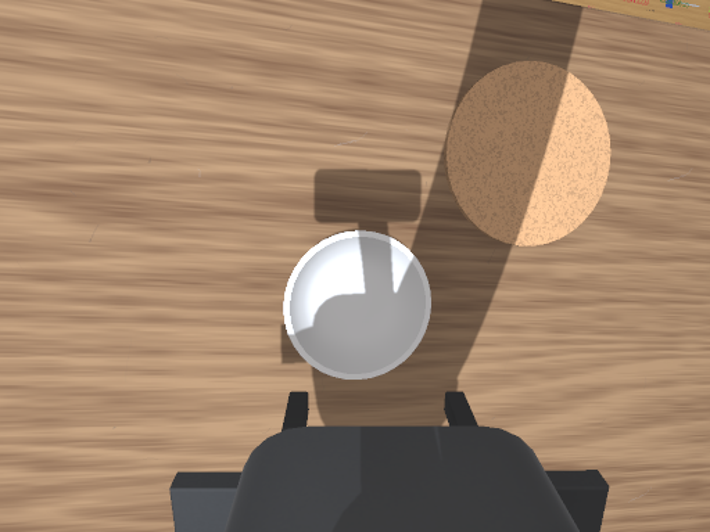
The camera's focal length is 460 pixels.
**As seen by the hand camera, should the hand move up or down to line up on the coaster at 527,153?**
Up.

**Which way and how far, horizontally and vertically, to line the fingers up with pixel 192,238?**
8.8 centimetres left / 3.0 centimetres up.

**how should the end effector move to reach pixel 397,121, relative to itself**
1.8 centimetres right / 8.8 centimetres up / 13.2 centimetres forward.

**For the bowl at 357,305, what's the left/right correction for the gripper?**
0.4 centimetres left.

**What left-right and up-down translation of the end effector aligns it with pixel 128,0, leaving depth alone?**
11.2 centimetres left / 14.2 centimetres up.

